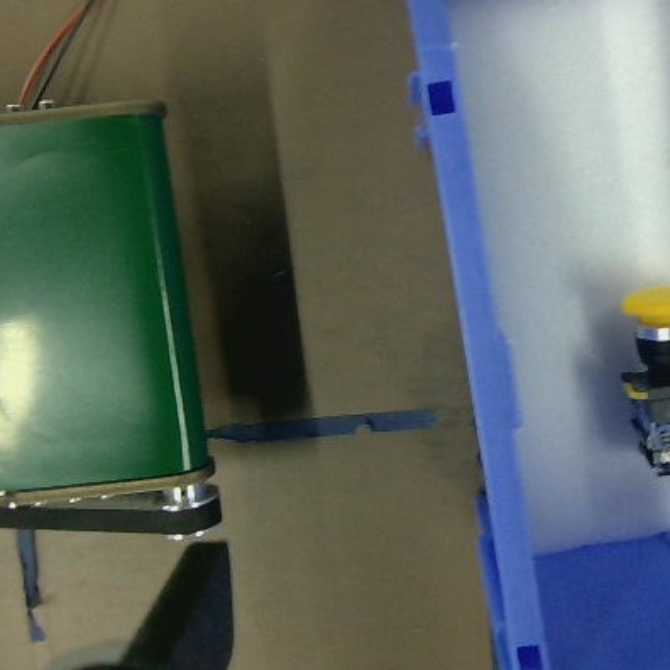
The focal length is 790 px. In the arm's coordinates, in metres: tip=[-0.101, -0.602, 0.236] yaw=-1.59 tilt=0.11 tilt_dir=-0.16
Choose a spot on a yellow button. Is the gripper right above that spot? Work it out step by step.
Yellow button: pixel (662, 307)
Spot straight below the gripper: (427, 384)
Gap right in the picture ≈ 0.102 m
Gap up in the picture ≈ 0.040 m
Picture right, in the arm's axes = (cos(yaw), sin(yaw)) = (cos(-1.59), sin(-1.59)) = (-0.019, -1.000)
Picture up, in the arm's axes = (-sin(yaw), cos(yaw)) = (1.000, -0.019)
Move = gap right × picture right + gap up × picture up = 0.102 × (-0.019, -1.000) + 0.040 × (1.000, -0.019) = (0.038, -0.103) m
Goal = tip + move = (-0.101, -0.602) + (0.038, -0.103) = (-0.063, -0.705) m
Distance to move = √(0.038² + (-0.103)²) = 0.110 m
Lined up (within 0.02 m)? 0.110 ≥ 0.02, so no
